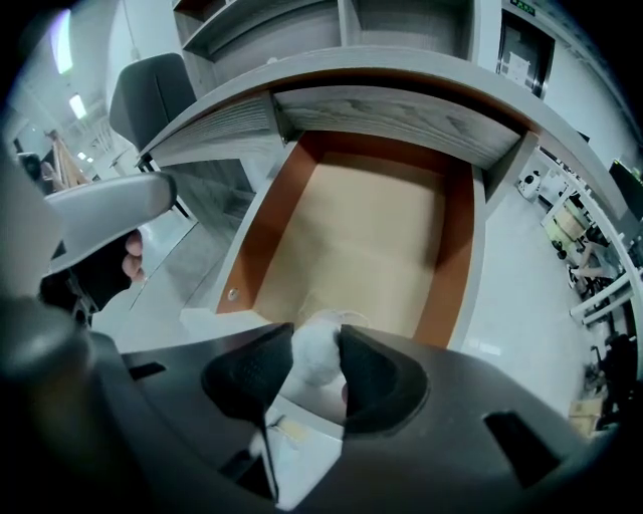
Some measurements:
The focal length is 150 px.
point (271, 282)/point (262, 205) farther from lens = point (271, 282)
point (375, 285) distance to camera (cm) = 14.6
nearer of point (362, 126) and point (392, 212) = point (362, 126)
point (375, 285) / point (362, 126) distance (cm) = 15.3
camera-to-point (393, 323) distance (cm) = 13.4
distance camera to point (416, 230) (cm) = 14.6
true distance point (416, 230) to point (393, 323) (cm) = 10.0
